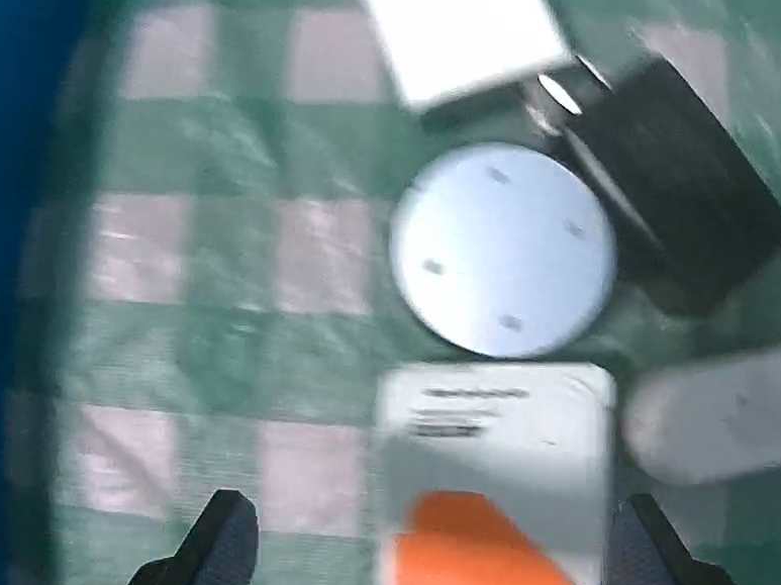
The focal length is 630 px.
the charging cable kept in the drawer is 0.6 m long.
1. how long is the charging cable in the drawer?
0.6 m
2. need width of the round silver disc at column 503, row 249
(Unit: centimeters)
around 6.0 centimetres
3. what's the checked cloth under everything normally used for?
it's normally used to cover and protect a table.
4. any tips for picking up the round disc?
grip it gently by opposite edges and keep clear of the things packed close around it.
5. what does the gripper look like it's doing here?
it seems to be lining up over the flat white item with the orange patch, maybe to pick it up.
